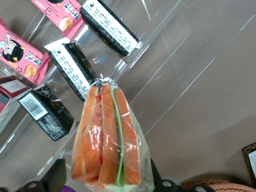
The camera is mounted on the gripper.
### Q: fingertip offset to the sandwich seen at column 107, row 139 in gripper frame, in millimetres? No need to be exact.
Right: 3 mm, up: 30 mm, back: 22 mm.

